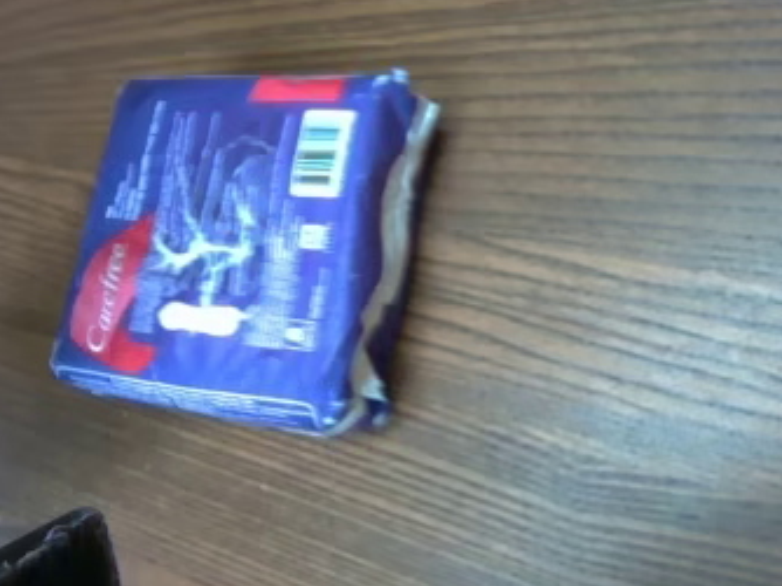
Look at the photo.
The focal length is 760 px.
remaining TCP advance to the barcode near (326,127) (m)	0.193
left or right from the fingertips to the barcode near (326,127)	left
